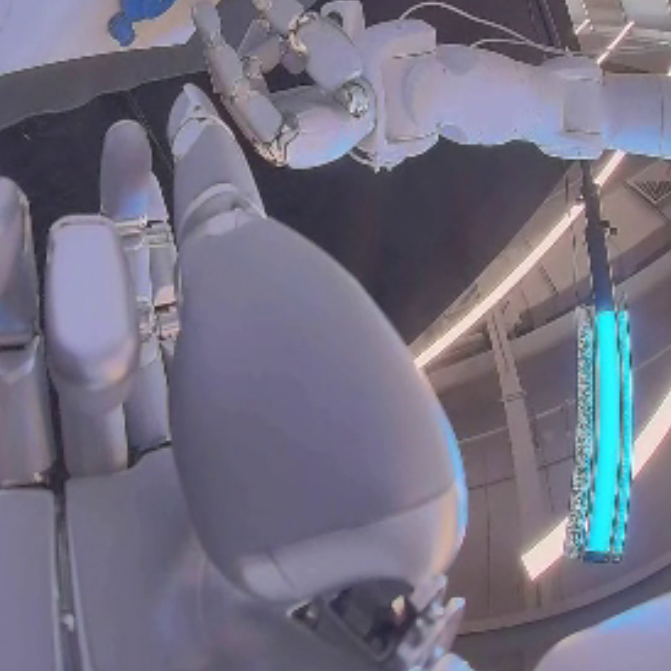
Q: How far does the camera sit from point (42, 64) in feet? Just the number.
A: 0.5
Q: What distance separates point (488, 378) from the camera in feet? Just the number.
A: 9.1
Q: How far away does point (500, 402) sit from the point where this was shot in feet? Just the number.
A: 9.0
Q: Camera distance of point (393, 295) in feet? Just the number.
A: 4.5
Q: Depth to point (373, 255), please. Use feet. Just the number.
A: 4.2
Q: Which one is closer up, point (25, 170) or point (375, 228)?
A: point (25, 170)
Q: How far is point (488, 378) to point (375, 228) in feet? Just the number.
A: 6.7
